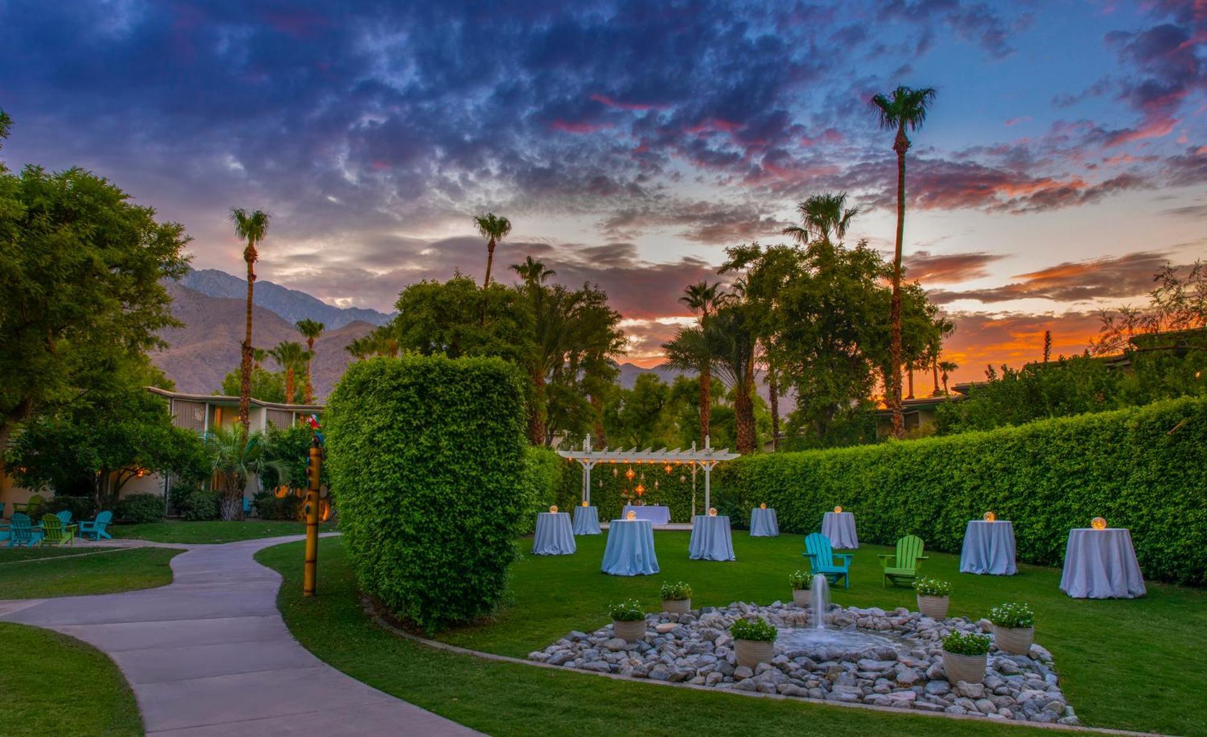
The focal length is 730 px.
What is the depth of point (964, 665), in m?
6.176
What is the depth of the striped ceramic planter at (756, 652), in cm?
669.5
